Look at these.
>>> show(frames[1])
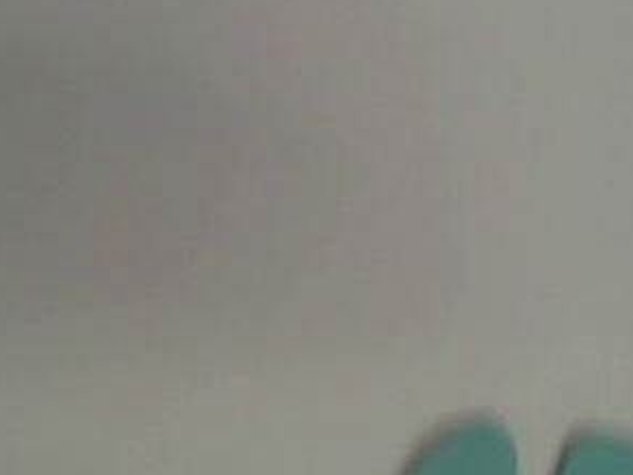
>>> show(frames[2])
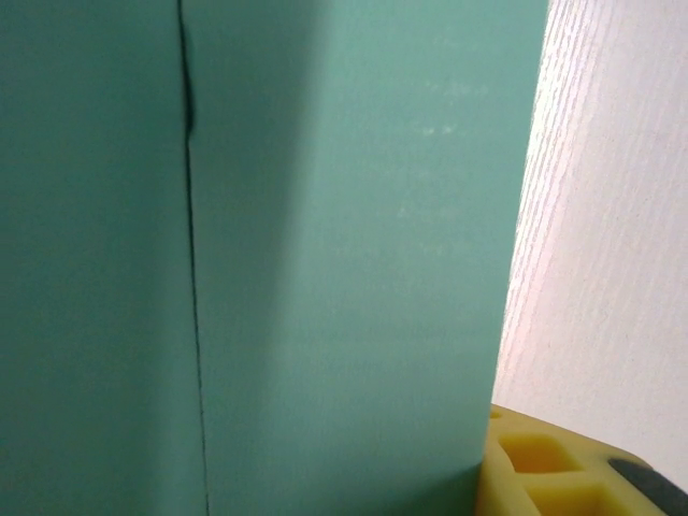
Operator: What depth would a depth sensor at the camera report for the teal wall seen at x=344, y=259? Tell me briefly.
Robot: 54 mm, roughly.
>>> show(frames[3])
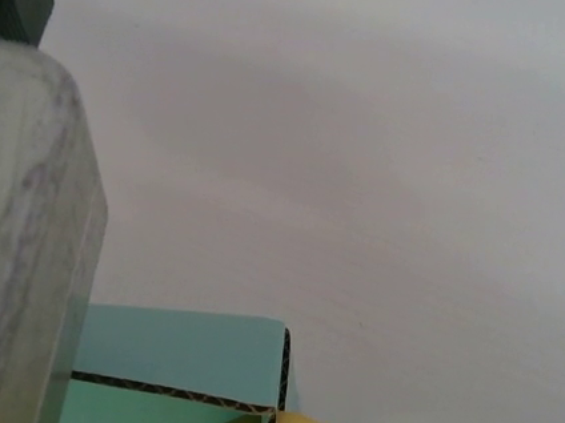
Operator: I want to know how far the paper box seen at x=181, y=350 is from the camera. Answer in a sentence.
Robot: Its depth is about 92 mm.
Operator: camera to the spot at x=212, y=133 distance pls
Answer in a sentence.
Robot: It's about 253 mm away.
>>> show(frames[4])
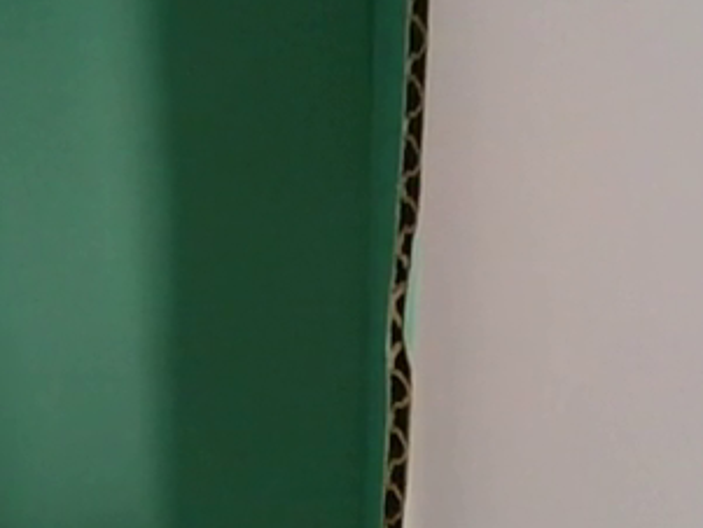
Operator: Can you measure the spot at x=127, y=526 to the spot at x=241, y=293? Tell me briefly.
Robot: Somewhere around 30 mm.
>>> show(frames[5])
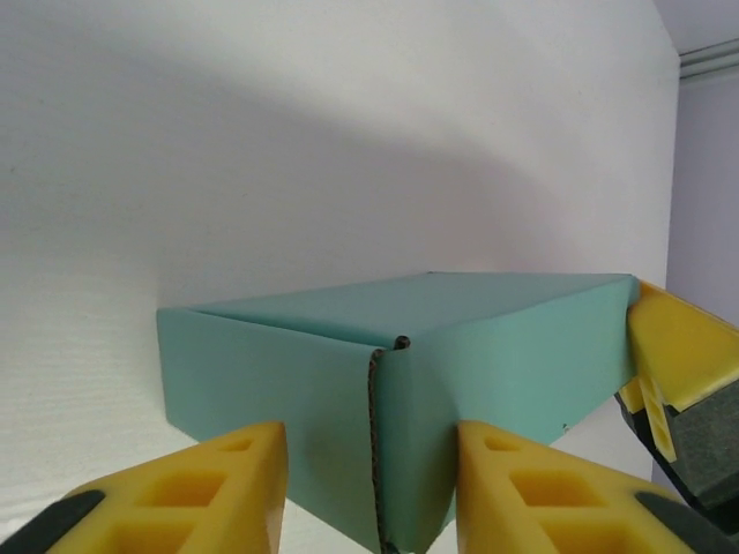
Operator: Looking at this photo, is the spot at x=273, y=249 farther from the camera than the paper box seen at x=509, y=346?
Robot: Yes.
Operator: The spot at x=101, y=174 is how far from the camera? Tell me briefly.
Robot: Somewhere near 135 mm.
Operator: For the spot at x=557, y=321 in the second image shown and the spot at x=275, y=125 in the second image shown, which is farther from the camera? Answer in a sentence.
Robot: My answer is the spot at x=557, y=321 in the second image shown.
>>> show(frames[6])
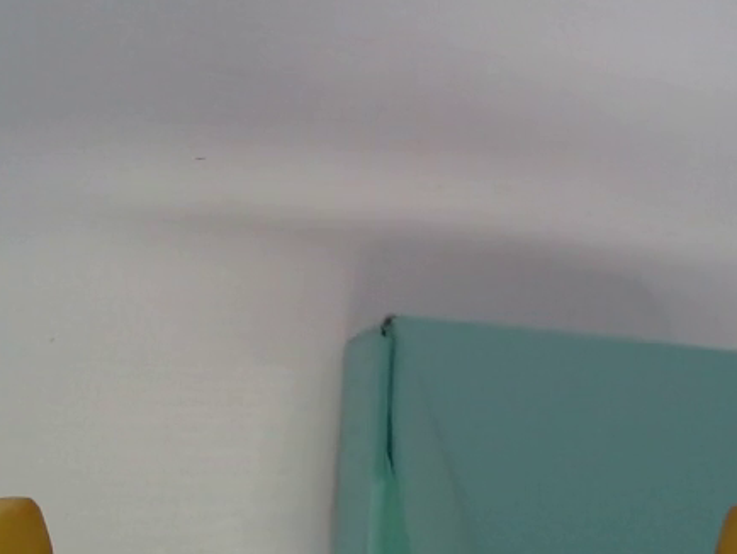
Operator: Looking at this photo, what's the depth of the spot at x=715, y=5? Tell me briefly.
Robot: Roughly 307 mm from the viewpoint.
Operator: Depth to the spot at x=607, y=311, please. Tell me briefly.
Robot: 276 mm or so.
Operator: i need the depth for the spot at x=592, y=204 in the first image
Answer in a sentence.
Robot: The spot at x=592, y=204 in the first image sits about 251 mm away.
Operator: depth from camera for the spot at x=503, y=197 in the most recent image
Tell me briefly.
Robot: Looks like 267 mm.
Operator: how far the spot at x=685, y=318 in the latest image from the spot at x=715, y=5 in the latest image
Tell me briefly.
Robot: Looks like 148 mm.
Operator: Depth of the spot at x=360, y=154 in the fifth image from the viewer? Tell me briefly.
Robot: About 210 mm.
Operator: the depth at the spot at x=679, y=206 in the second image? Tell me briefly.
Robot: Somewhere near 164 mm.
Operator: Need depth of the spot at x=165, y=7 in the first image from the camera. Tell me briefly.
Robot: Maybe 203 mm.
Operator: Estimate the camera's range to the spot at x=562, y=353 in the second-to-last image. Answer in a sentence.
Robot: The spot at x=562, y=353 in the second-to-last image sits about 130 mm away.
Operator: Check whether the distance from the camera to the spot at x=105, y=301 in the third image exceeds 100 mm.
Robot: Yes.
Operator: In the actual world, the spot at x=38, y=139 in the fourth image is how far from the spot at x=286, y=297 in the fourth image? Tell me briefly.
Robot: roughly 32 mm
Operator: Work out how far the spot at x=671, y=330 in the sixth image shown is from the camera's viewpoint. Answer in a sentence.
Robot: Its depth is about 284 mm.
